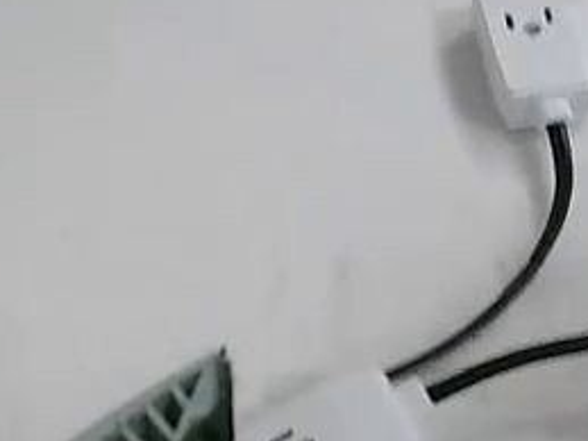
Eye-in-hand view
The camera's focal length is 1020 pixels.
**Question:** How far away does pixel (391,373) sit from the point where this was shot, in centimeters? Number only.
**Answer:** 28.8

**Question:** distance from camera to pixel (250,42), in centimeters? Number only.
**Answer:** 37.4

**Question:** Tell me the distance between the camera and pixel (210,223). Report lengths in centimeters. Number only.
**Answer:** 33.1

**Question:** What is the distance between the camera and pixel (343,48), in centimeters? Number only.
**Answer:** 36.2

